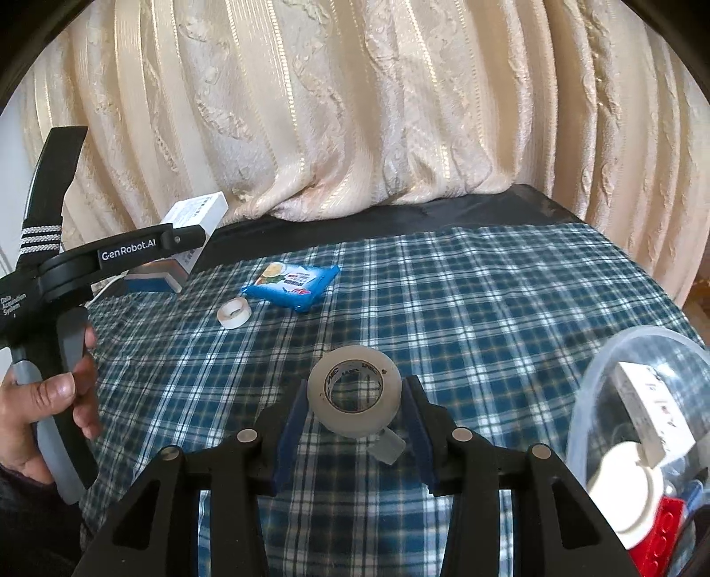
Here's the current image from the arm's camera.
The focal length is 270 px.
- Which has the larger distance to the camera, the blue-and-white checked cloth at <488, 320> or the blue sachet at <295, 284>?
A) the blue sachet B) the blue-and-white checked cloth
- A
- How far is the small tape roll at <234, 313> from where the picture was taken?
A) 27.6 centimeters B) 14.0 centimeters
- A
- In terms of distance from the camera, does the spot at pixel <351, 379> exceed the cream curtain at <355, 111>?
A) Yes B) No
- B
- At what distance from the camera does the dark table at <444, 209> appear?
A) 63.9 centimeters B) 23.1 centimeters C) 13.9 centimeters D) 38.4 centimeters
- D
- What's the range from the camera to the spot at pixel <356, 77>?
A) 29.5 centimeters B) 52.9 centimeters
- A
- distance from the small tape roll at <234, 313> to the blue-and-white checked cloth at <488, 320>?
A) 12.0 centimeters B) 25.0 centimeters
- B
